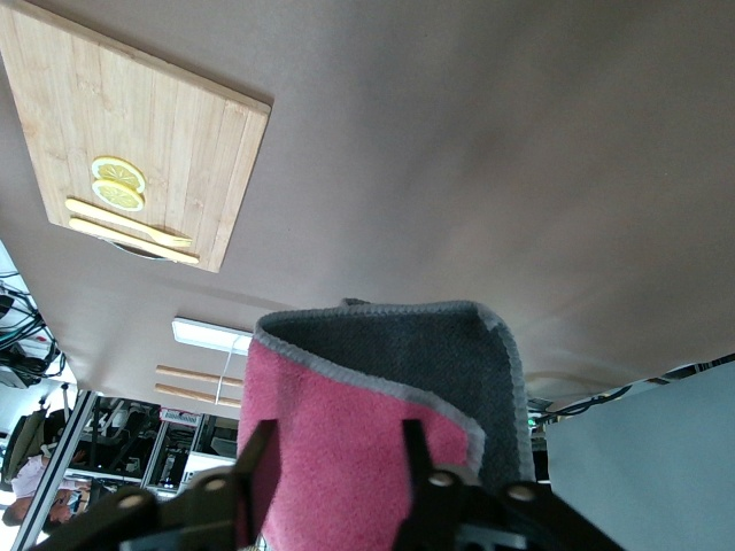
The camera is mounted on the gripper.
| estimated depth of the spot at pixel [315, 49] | 384 mm. |
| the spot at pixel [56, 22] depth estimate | 379 mm. |
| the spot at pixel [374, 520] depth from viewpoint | 157 mm. |
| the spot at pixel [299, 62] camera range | 395 mm. |
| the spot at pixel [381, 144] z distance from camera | 461 mm. |
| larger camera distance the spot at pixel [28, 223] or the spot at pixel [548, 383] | The spot at pixel [548, 383]. |
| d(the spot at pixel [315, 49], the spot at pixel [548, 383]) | 844 mm. |
